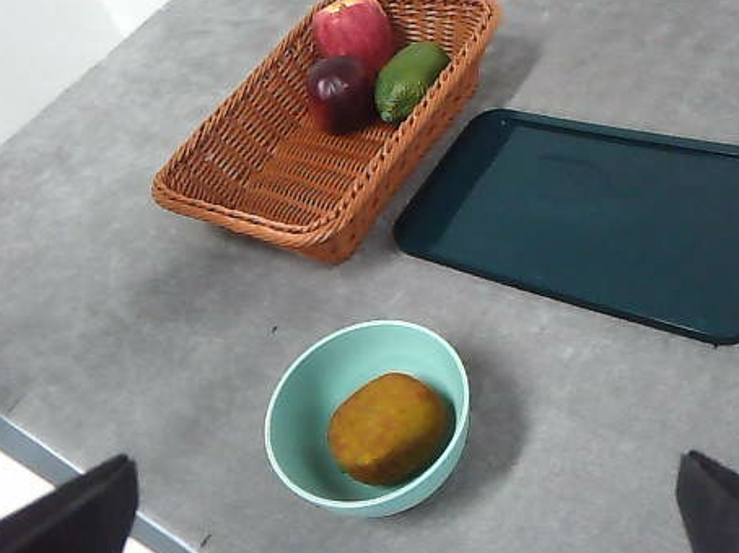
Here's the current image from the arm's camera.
Question: Would the dark green rectangular tray @ <609, 218> get closer to the centre if the camera's view shifted left?
(1) yes (2) no
Answer: (2) no

Question: With fake shallow focus locked on the nearest part of the scene, which of the orange fruit or the dark red-purple fruit @ <341, 88> would look softer?
(1) the orange fruit (2) the dark red-purple fruit
Answer: (2) the dark red-purple fruit

